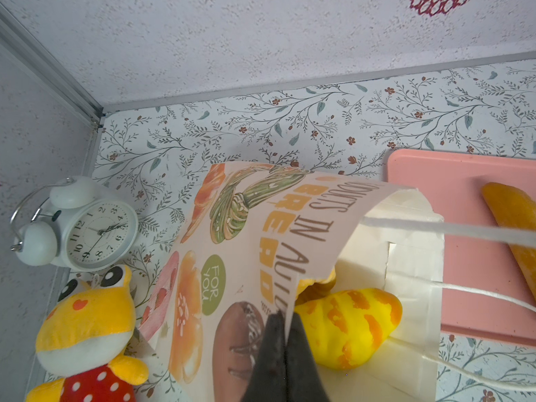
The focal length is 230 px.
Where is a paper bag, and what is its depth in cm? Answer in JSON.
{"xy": [274, 227], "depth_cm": 11.6}
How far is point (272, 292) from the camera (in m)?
0.099
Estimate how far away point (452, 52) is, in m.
0.513
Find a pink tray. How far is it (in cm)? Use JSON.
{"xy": [482, 317], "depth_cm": 31.8}
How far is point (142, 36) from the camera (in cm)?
41.8
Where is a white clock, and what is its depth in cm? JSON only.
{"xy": [80, 233], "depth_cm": 30.8}
